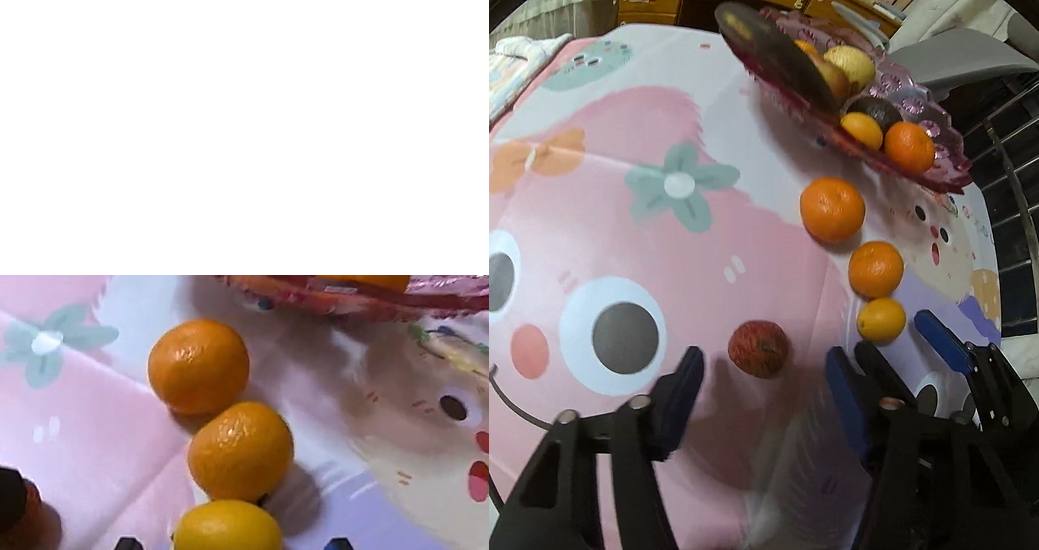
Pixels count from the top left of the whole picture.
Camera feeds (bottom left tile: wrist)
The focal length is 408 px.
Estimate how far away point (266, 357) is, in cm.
21.7
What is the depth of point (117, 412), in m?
0.191
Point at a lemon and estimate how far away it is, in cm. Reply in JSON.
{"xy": [228, 544], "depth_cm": 12.5}
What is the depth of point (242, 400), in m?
0.198
